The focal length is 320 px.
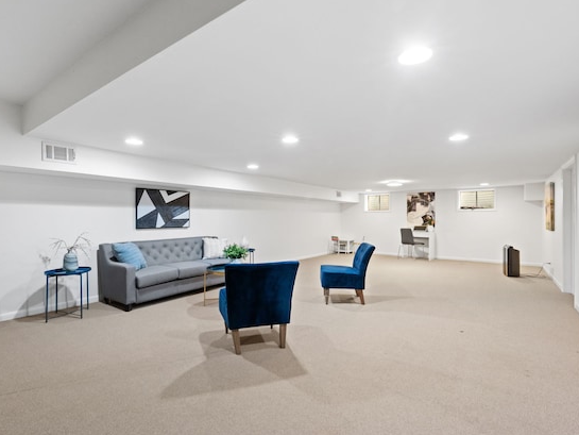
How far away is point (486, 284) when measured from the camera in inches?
248

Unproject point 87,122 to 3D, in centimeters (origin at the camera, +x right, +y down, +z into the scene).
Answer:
(-197, -92, 305)

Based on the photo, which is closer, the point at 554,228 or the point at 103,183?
the point at 103,183

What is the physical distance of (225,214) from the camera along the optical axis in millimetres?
7124

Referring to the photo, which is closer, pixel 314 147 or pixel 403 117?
pixel 403 117

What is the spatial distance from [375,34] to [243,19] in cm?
65

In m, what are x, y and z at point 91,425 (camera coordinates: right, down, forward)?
(-1.24, 1.30, 1.98)

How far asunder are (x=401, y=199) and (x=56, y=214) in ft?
31.1

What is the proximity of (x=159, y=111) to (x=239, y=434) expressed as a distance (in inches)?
99.8

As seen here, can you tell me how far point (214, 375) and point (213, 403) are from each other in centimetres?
39

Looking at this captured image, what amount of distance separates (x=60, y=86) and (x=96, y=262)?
303 cm

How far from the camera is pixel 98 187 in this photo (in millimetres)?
4867

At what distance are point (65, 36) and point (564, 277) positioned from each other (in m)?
7.56

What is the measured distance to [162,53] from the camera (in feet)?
5.71

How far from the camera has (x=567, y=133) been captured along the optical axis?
3582 mm

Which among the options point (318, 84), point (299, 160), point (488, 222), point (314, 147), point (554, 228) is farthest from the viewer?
point (488, 222)

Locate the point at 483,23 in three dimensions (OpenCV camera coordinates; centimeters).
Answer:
(91, -91, 153)

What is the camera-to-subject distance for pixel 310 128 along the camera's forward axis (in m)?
3.36

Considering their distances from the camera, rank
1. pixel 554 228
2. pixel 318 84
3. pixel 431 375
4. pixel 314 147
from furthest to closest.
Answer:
pixel 554 228 → pixel 314 147 → pixel 431 375 → pixel 318 84

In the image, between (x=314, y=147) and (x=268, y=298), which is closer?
(x=268, y=298)

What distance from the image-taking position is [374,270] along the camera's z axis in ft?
25.6

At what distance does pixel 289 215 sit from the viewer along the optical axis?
30.5 feet

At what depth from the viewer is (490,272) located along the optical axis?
25.0 ft
